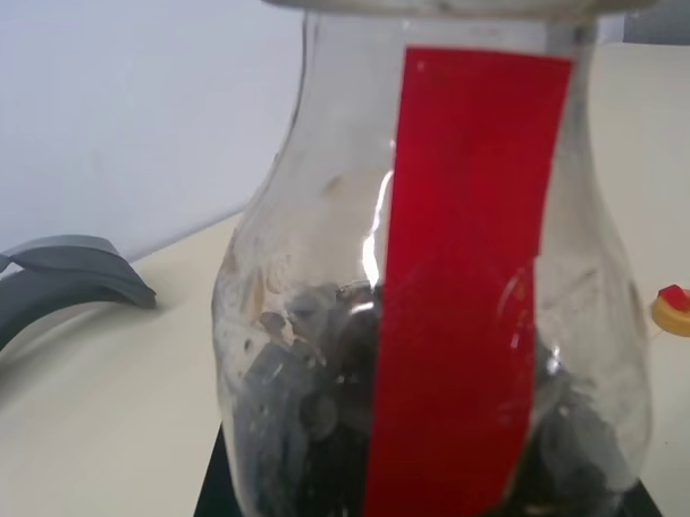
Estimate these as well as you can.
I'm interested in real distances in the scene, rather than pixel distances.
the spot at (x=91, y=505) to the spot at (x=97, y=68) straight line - 385 mm
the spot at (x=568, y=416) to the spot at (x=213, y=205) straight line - 509 mm
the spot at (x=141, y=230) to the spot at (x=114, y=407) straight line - 248 mm
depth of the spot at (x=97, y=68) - 436 mm
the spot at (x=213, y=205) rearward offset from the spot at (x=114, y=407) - 227 mm
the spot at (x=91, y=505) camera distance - 259 mm
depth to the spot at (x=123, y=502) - 255 mm
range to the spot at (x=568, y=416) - 89 mm
